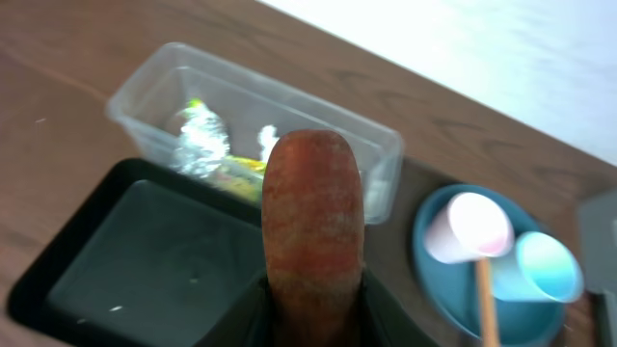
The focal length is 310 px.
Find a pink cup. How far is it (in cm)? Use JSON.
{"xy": [469, 235], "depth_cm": 36.9}
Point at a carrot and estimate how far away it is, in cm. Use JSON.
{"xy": [311, 203], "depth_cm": 8.0}
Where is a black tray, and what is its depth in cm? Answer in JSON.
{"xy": [133, 282], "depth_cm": 33.5}
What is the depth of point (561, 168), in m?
0.565
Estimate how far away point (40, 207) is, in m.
0.354
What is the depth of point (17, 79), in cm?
42.8
